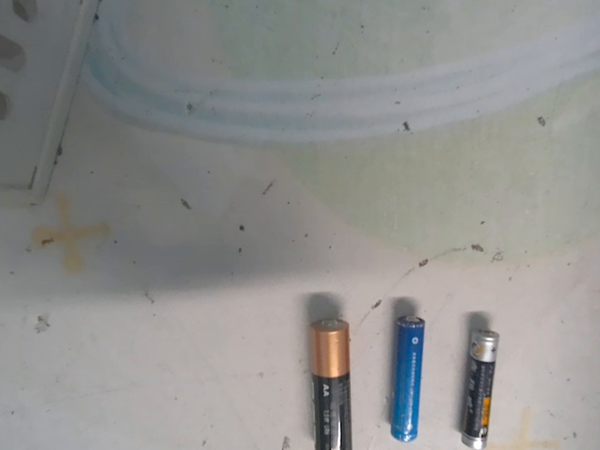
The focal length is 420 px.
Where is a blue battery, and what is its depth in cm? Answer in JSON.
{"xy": [411, 326], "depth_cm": 15.0}
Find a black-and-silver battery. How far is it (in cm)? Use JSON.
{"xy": [486, 339], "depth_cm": 15.5}
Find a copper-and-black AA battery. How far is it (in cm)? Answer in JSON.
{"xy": [331, 331], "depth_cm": 14.4}
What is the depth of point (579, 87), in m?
0.15
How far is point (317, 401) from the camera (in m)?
0.15
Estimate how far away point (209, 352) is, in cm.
15.2
